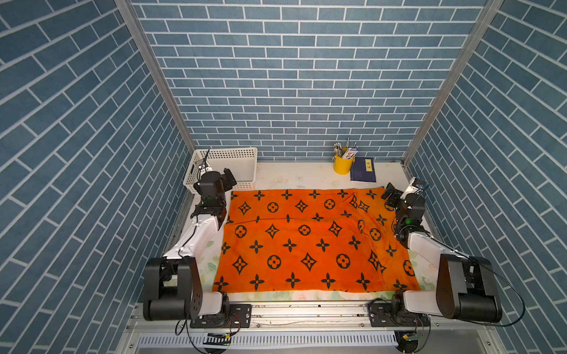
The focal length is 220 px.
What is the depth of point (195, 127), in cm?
109.8
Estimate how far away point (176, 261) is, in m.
0.448
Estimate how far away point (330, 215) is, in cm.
99.5
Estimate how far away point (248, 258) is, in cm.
88.0
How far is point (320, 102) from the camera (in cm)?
98.8
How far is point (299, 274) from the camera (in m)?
0.844
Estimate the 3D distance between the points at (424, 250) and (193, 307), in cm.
57.3
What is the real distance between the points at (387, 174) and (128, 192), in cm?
116.4
